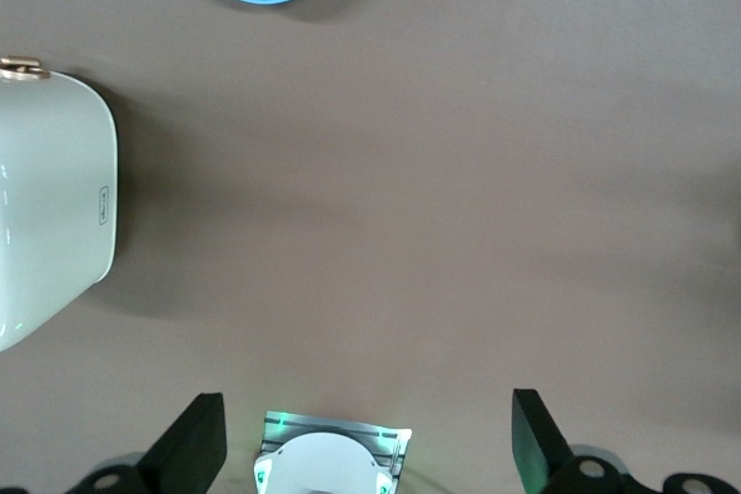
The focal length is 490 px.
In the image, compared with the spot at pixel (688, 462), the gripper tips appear higher.
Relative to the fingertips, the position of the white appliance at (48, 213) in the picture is higher.
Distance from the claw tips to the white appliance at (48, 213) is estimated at 37.2 centimeters.
